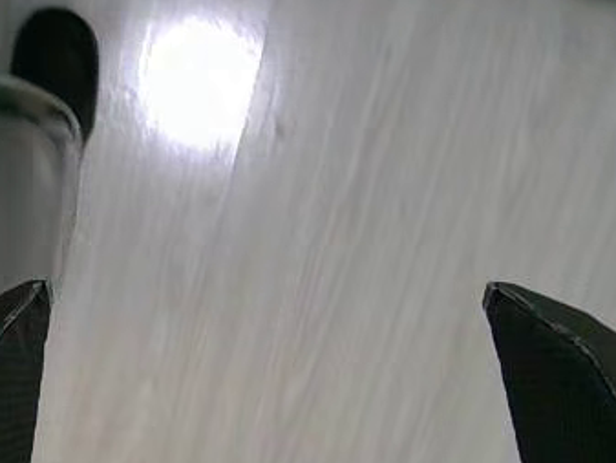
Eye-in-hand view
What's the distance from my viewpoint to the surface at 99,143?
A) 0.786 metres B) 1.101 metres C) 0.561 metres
C)
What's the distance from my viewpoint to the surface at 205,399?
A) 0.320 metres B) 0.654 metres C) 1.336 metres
B)
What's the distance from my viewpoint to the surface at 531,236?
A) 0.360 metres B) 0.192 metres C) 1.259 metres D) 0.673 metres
D)
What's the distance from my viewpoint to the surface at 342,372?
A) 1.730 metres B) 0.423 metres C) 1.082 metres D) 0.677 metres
D)
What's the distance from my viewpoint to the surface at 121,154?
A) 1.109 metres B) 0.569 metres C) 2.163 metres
B)
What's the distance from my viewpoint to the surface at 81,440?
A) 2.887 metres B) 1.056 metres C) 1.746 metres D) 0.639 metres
D)
